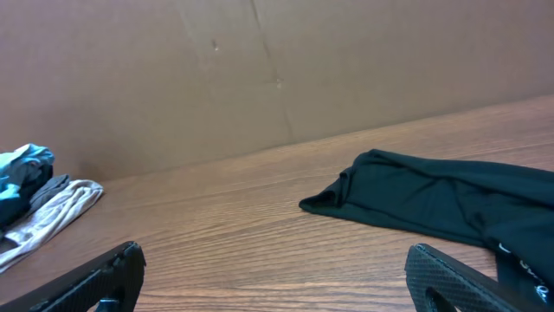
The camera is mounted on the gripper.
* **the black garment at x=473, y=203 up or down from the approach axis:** down
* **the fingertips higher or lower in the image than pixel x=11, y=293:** higher
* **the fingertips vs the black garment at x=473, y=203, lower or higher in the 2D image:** lower
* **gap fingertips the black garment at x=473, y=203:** 30.8 centimetres
